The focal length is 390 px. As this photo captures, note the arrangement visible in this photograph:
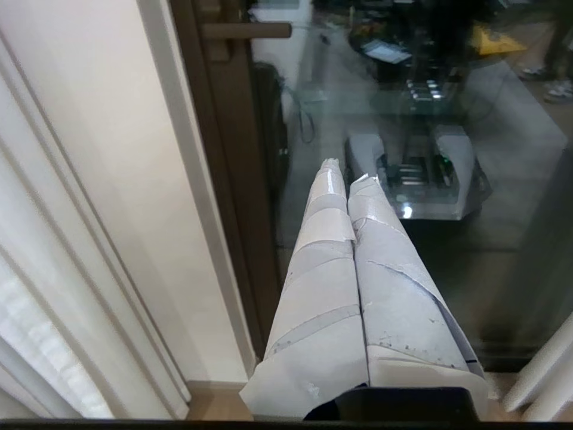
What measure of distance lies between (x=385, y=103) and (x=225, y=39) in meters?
0.273

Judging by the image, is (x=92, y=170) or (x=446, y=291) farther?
(x=446, y=291)

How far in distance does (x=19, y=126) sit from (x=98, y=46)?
15.1 centimetres

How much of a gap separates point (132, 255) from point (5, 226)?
11.11 inches

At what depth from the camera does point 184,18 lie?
564 millimetres

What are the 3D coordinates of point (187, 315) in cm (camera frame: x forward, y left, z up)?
(96.9, 24.4, -24.9)

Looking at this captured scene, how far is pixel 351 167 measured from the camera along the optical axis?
74.2 cm

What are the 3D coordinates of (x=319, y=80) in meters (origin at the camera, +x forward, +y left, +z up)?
(0.631, -0.053, 0.217)

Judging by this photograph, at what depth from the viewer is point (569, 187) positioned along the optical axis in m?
0.723

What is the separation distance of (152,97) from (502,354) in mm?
1240

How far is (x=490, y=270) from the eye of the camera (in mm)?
922

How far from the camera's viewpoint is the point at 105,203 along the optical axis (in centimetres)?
71.7

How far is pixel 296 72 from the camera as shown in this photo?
0.624 m

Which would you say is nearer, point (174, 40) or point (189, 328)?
point (174, 40)

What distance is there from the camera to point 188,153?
26.25 inches

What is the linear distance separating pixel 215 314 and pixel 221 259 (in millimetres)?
163

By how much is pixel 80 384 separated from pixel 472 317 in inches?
38.58

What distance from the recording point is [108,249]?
2.498ft

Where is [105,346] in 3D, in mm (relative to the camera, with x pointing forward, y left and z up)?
(762, 348, -255)

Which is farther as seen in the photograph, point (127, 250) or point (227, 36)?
point (127, 250)

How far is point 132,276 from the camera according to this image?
86.4 centimetres
